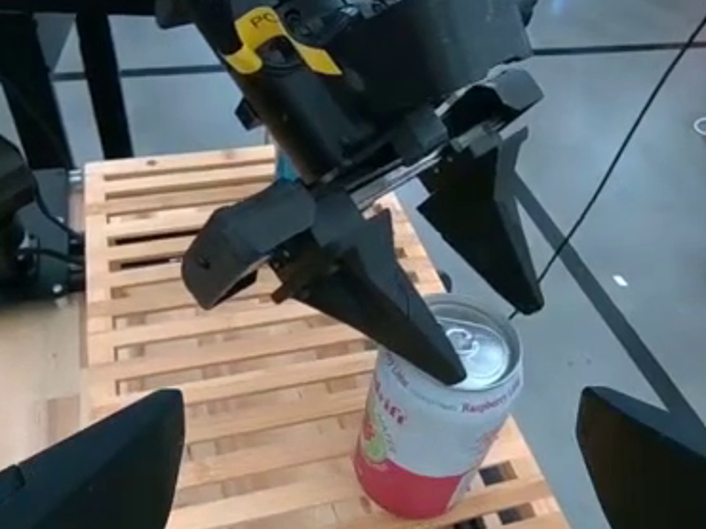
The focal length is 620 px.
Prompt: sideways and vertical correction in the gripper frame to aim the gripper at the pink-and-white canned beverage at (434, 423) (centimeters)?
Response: Right 3.5 centimeters, down 8.9 centimeters

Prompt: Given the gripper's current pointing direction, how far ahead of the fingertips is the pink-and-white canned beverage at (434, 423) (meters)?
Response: 0.140 meters

